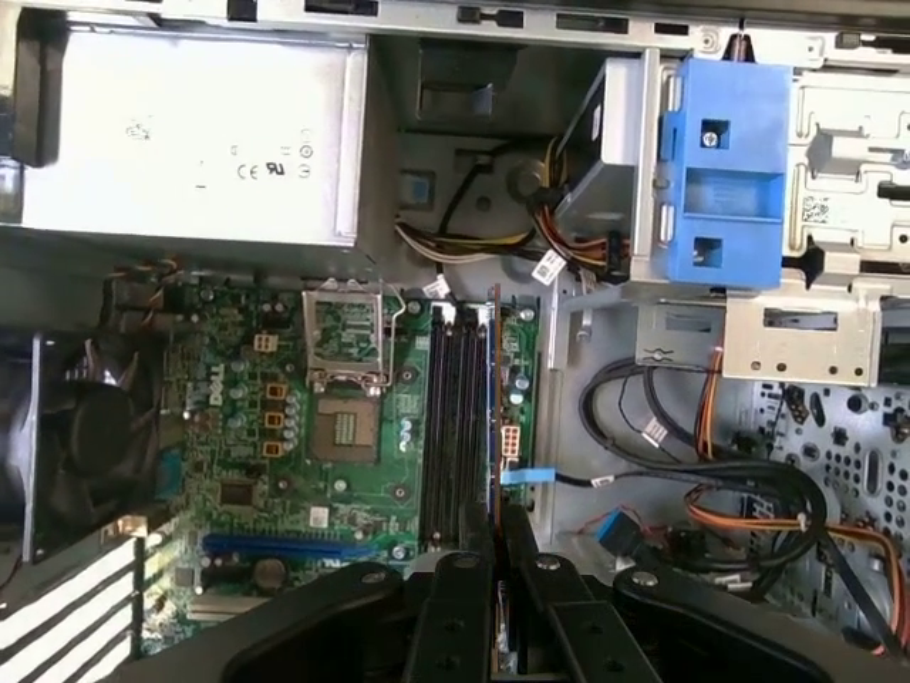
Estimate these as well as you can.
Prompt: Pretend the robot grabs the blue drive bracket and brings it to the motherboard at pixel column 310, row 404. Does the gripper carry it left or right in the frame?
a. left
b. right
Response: a.

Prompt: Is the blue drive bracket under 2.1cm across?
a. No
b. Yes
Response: a.

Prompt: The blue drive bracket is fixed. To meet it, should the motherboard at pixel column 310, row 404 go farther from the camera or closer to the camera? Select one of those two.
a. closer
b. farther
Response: a.

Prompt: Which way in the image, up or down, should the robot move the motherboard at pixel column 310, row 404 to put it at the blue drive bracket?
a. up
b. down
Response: a.

